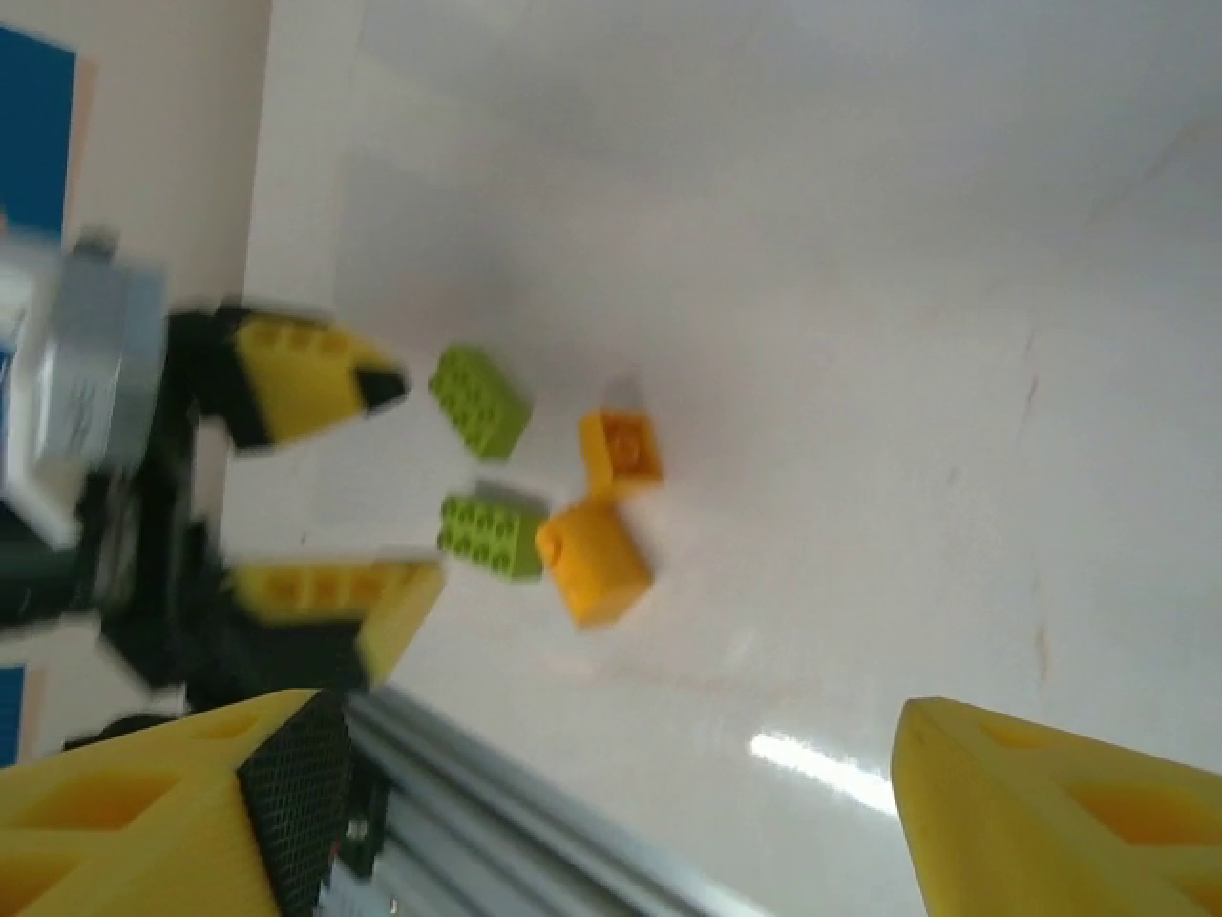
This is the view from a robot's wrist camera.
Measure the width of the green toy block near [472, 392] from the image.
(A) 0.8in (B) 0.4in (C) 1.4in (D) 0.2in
(C)
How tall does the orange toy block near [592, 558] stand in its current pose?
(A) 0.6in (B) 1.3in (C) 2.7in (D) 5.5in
(B)
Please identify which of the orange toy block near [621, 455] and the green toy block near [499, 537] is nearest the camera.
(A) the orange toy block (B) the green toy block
(A)
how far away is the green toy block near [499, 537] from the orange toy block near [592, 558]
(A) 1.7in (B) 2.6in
(B)
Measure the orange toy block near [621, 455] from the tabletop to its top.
1.2in.
